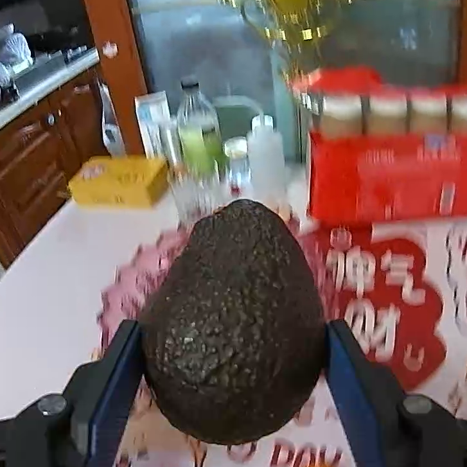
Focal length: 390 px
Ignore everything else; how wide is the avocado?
around 5.5 centimeters
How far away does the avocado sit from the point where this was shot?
around 10.2 centimeters
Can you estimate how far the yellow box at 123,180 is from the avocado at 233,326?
around 64.3 centimeters
